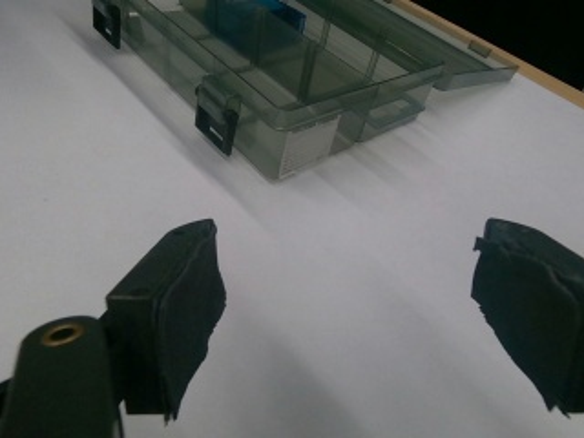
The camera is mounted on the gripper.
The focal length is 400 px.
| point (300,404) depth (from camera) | 13 cm |
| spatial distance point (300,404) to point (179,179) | 11 cm |
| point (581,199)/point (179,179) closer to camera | point (179,179) |
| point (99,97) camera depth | 22 cm |
